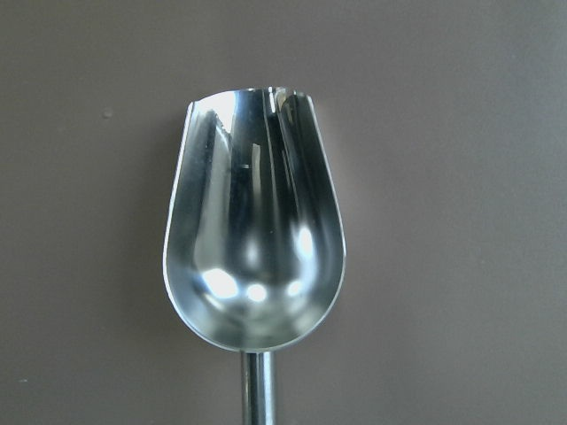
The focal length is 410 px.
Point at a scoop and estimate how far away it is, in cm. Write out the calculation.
Location: (280, 256)
Edge pixels: (163, 255), (345, 255)
Size in pixels = 345 − 163 = 182 px
True size ≈ 10.5 cm
Distance = focal length × true size / size in pixels = 410 × 10.5 / 182 = 23.7 cm
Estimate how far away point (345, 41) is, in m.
0.24
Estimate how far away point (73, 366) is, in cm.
28.1
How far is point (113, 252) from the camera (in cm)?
27.0
